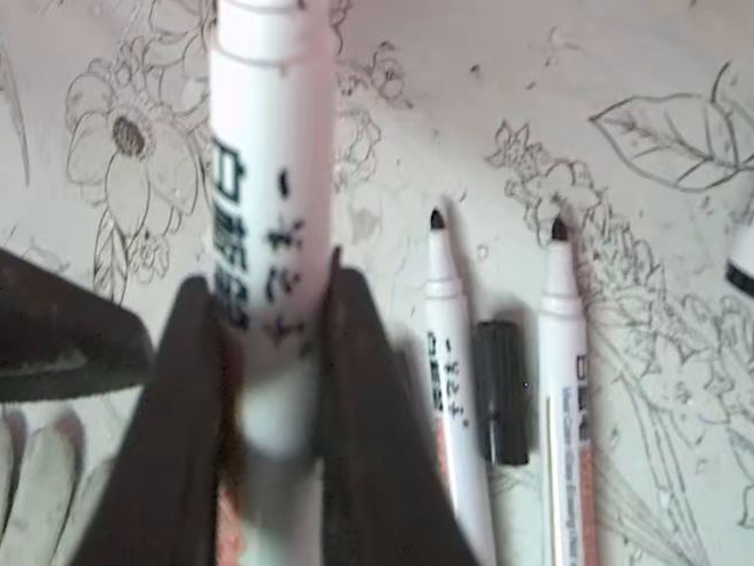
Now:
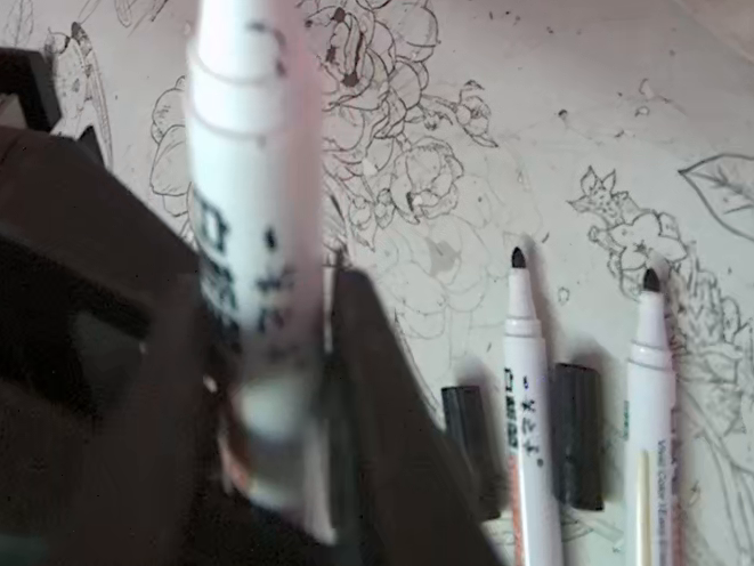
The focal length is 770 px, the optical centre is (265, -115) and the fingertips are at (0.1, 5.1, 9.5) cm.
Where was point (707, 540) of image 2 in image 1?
[629, 481]
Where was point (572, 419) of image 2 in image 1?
[495, 376]
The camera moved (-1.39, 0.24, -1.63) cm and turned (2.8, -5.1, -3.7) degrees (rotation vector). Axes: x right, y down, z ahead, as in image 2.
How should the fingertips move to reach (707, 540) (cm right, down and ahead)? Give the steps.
Same point in image 1: (629, 481)
Lens distortion: small
Corrected for the turn = (629, 481) rotated by (-2.8, 5.1, 3.7) degrees = (690, 601)
Shift in y = 601 - 540 = 61 px
Pixels from centre = 601 - (-115) = 716 px
Depth = (focal length * move down - pixels from centre * move ahead) / shift = (770 * 0.24 - 716 * (-1.63)) / 61 = (184.8 - (-1167.08)) / 61 = 1351.88 / 61 = 22.2 cm
Right of the camera ≈ 12.7 cm
Down from the camera ≈ 17.6 cm
From the fingertips = (right, down, depth) - fingertips = (12.7, 17.6, 22.2) - (0.1, 5.1, 9.5) = (12.6, 12.5, 12.7) cm
Between the fingers? no
